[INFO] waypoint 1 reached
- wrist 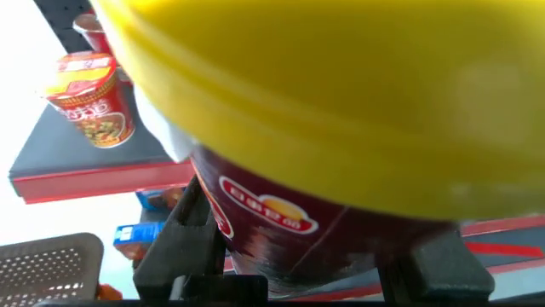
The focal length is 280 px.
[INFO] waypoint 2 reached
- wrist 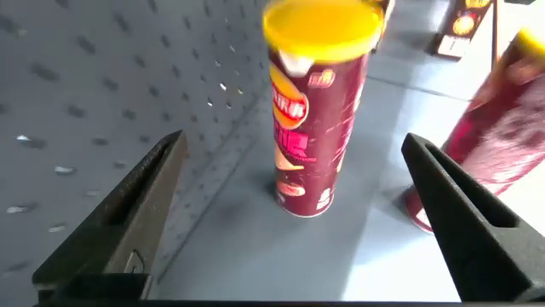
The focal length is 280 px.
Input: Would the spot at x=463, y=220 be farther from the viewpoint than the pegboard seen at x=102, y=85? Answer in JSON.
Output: {"value": false}
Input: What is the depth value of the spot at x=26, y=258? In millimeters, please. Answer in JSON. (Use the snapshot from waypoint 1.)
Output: {"value_mm": 352}
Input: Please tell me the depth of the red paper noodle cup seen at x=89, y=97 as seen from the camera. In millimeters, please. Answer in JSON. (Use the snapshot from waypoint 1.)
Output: {"value_mm": 310}
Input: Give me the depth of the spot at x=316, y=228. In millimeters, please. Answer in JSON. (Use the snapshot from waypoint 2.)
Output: {"value_mm": 288}
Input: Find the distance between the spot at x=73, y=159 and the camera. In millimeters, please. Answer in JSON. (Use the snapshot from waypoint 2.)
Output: {"value_mm": 149}
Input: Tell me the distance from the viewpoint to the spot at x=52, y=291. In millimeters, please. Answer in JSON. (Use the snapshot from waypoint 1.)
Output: {"value_mm": 396}
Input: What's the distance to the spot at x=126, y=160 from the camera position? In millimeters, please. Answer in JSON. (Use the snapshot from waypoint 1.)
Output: {"value_mm": 366}
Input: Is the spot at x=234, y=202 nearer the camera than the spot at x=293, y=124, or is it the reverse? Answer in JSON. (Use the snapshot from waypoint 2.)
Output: {"value": "spot at x=293, y=124"}
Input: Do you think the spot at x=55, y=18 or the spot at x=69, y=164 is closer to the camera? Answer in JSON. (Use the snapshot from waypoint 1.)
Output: {"value": "spot at x=69, y=164"}
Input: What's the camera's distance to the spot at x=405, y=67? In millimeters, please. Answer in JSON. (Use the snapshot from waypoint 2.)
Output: {"value_mm": 455}
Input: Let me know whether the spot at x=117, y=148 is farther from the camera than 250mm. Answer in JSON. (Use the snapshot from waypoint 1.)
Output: {"value": true}
